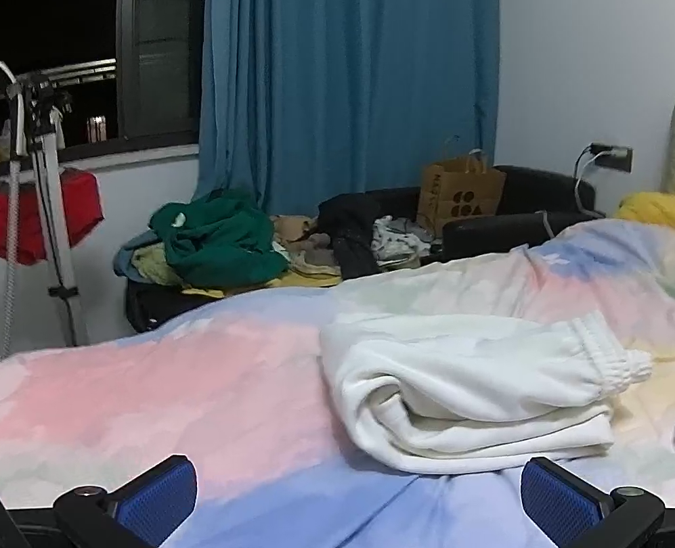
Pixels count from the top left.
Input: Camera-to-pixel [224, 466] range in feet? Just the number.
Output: 1.5
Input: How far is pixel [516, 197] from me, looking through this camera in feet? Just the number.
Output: 6.5
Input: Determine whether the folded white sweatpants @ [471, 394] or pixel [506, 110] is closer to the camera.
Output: folded white sweatpants @ [471, 394]
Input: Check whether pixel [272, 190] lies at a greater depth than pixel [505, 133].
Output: nope
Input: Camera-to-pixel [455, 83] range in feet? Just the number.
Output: 7.1
